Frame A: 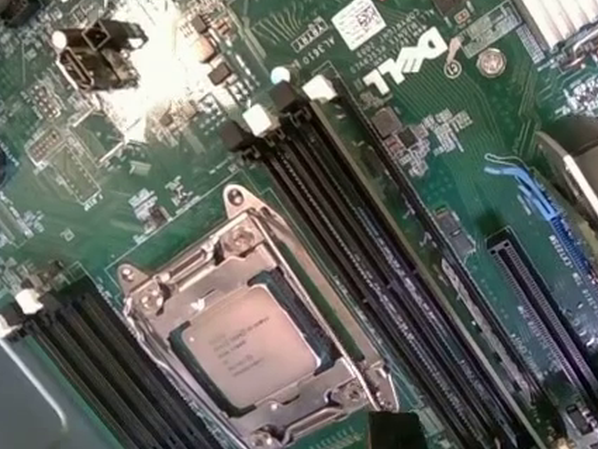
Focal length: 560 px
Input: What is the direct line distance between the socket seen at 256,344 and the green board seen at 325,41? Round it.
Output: 4 inches or so.
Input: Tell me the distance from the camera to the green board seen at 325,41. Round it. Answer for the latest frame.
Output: I'd estimate 7 inches.
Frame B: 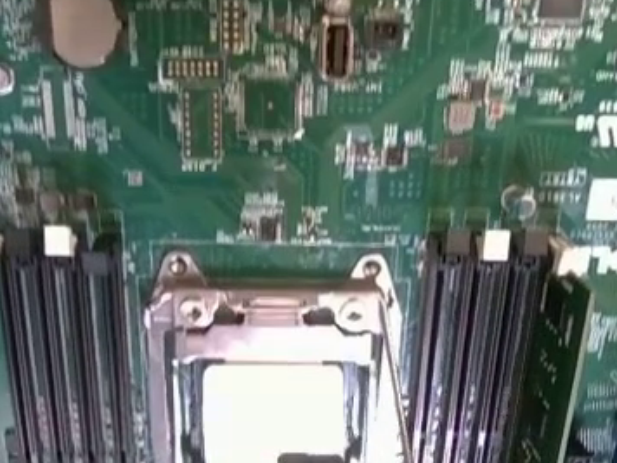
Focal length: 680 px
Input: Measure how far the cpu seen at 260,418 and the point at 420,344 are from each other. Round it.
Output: I get 2 inches.
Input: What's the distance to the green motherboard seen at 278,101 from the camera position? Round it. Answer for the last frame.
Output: I'd say 7 inches.
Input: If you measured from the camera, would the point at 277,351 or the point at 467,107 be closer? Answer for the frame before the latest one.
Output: The point at 467,107 is closest.
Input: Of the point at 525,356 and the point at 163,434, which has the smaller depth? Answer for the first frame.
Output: The point at 525,356, I think.
